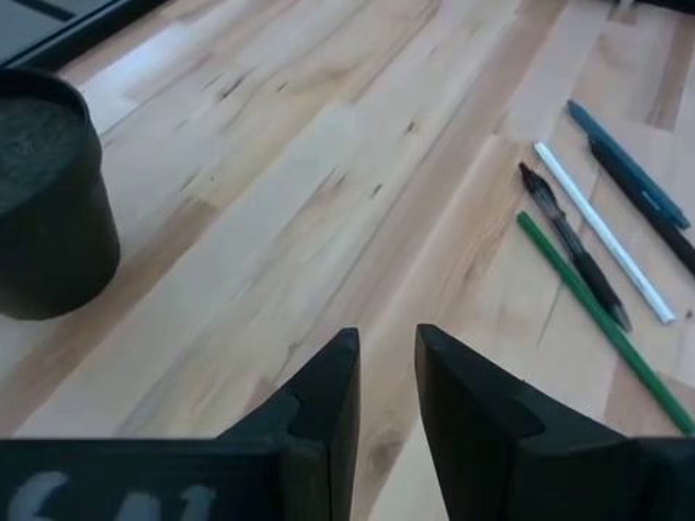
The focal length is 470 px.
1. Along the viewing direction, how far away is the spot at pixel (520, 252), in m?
0.315 m
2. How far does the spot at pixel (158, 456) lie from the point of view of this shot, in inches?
1.4 in
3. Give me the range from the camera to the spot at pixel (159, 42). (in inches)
17.3 in
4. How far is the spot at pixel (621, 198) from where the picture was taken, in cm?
34.7 cm
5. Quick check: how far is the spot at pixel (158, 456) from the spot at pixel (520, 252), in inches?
12.2 in
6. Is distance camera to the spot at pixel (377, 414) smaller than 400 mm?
yes
